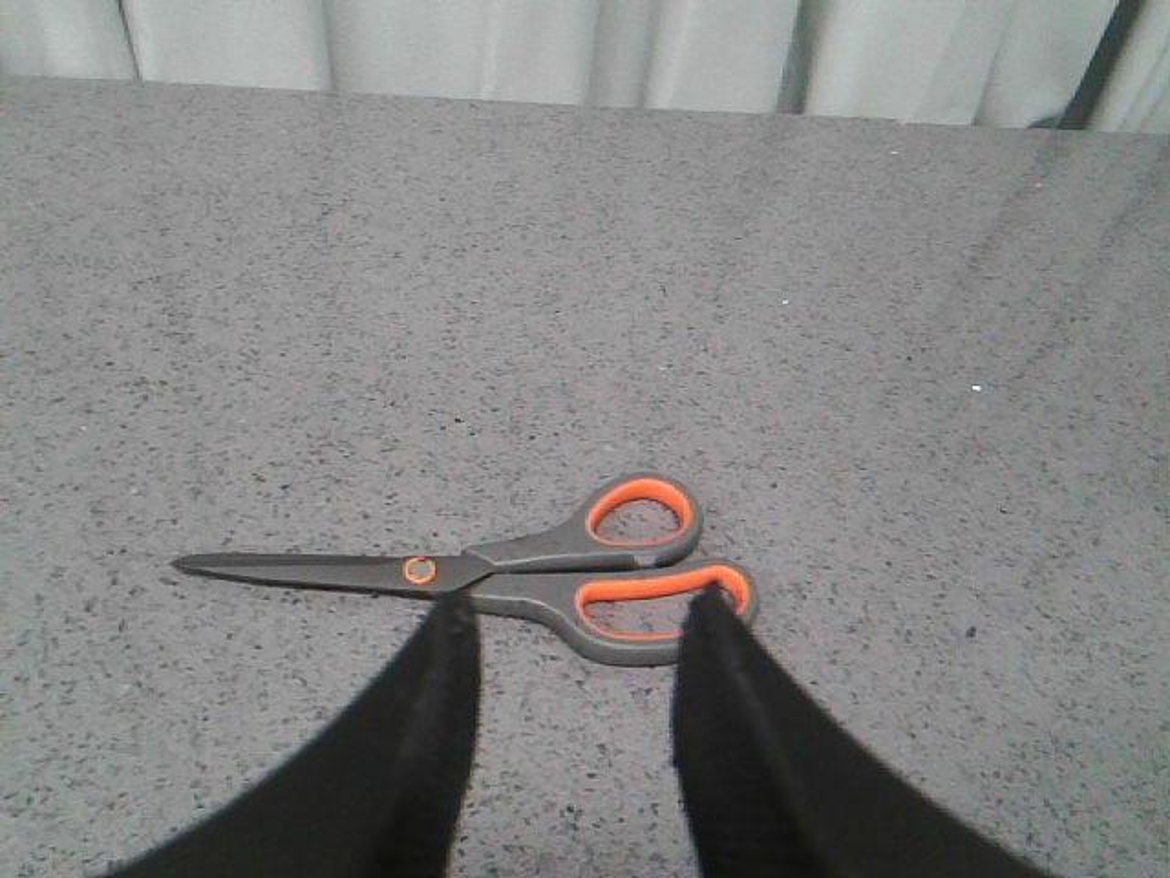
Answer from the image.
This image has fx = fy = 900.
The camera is 27.5 centimeters above the work surface.
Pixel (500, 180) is 0.0 centimeters above the work surface.
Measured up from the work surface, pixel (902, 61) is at 4.1 centimeters.
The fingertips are 17.0 centimeters off the work surface.
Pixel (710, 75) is 2.4 centimeters above the work surface.
